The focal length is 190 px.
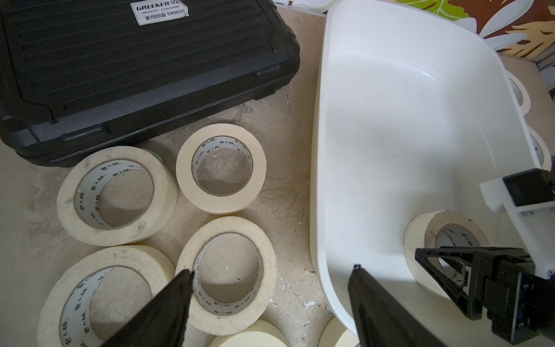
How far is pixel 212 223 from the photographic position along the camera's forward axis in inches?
9.19

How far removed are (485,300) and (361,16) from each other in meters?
0.390

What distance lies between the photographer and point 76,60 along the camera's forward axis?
0.222 meters

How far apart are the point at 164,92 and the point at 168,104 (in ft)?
0.045

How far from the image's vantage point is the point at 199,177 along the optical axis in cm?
28.2

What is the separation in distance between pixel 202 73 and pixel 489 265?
36.4 centimetres

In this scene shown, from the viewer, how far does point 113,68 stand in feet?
0.745

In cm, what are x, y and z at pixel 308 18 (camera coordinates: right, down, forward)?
(7.1, -30.7, 41.8)

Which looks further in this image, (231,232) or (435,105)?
(435,105)

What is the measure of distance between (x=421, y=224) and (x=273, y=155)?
0.794 feet

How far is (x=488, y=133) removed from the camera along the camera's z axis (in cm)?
33.4

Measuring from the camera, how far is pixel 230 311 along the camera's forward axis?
8.48 inches

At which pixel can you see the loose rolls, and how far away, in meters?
[220,168], 0.291 meters

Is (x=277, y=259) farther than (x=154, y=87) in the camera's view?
Yes

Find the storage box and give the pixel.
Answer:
(330,151)

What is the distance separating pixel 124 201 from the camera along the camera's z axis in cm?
25.7

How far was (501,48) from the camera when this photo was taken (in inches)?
20.89

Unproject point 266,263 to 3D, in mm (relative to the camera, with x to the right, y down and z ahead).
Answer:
(-10, 104, 231)

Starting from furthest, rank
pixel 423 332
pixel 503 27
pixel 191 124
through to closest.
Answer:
pixel 503 27, pixel 191 124, pixel 423 332
